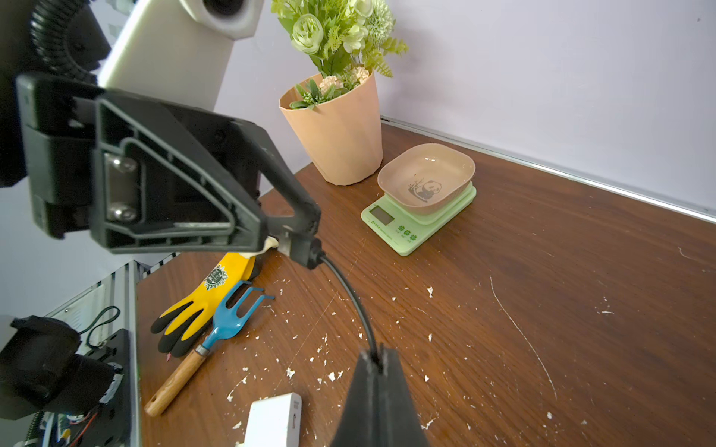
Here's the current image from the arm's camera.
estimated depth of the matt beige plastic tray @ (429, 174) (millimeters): 478
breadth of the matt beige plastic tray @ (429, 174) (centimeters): 13.9
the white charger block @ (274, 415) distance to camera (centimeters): 28.3
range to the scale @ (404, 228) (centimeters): 42.6
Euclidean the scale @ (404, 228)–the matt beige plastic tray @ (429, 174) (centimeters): 12.2
